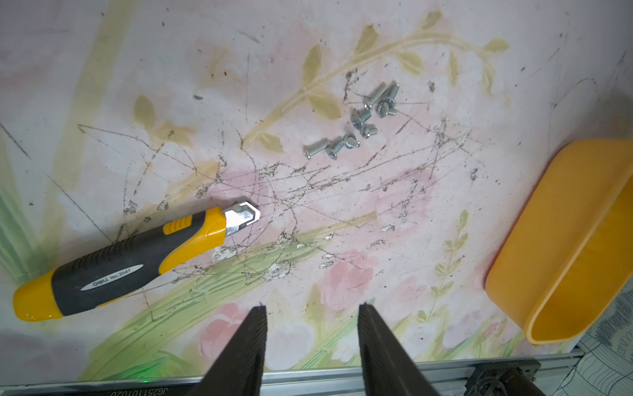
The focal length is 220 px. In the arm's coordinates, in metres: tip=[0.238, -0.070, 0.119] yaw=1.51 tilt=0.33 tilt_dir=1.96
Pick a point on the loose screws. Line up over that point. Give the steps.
Loose screws: pixel (355, 119)
Going straight down, the gripper lands at: (276, 215)
Error right in the image ≈ 0.069 m
Error up in the image ≈ 0.073 m
Image right, in the arm's axes = (cos(yaw), sin(yaw)) = (cos(1.51), sin(1.51)) = (0.061, 0.998)
Image up, in the arm's axes = (-sin(yaw), cos(yaw)) = (-0.998, 0.061)
Move = error right · image right + error up · image up = 0.069 · (0.061, 0.998) + 0.073 · (-0.998, 0.061) = (-0.069, 0.073) m
Target = tip + move = (0.238, -0.070) + (-0.069, 0.073) = (0.169, 0.003) m
Length of the move = √((-0.069)² + 0.073²) = 0.100 m
Lined up before the move (within 0.02 m)? 0.100 ≥ 0.02, so no
